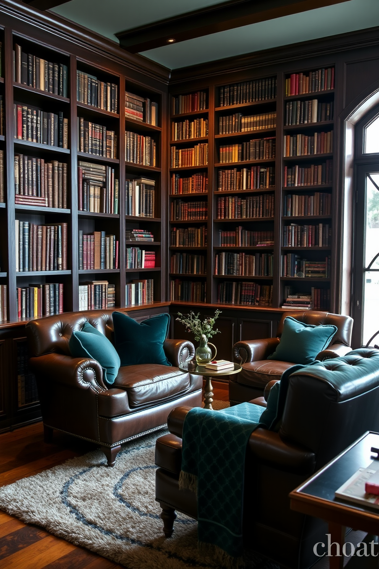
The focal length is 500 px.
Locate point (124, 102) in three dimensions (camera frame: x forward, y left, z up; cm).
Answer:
(504, 65, 184)

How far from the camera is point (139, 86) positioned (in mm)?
5281

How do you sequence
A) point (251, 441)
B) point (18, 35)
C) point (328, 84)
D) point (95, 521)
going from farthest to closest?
point (328, 84)
point (18, 35)
point (95, 521)
point (251, 441)

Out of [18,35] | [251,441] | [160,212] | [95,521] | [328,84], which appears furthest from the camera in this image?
[160,212]

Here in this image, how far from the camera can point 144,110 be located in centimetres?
549

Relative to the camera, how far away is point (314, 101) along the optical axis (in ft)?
15.7

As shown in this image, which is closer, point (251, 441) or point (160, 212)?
point (251, 441)

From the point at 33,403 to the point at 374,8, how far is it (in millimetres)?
4229

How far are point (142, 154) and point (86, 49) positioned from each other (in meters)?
1.22

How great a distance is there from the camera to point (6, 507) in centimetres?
273

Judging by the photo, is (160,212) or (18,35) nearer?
(18,35)

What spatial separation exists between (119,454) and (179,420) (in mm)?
1262

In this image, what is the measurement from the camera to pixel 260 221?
542 centimetres

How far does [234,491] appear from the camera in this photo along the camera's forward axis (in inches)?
81.5

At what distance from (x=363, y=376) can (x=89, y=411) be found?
1.93m

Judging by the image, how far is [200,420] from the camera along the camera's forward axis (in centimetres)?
224

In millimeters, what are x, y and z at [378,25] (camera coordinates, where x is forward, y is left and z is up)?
(4316, -1640, 2239)

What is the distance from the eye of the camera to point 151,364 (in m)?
3.96

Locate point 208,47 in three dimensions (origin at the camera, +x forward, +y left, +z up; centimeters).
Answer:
(489, -19, 232)

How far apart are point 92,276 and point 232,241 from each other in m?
1.54

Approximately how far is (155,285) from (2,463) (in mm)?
2851

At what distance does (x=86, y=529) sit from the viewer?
99.1 inches
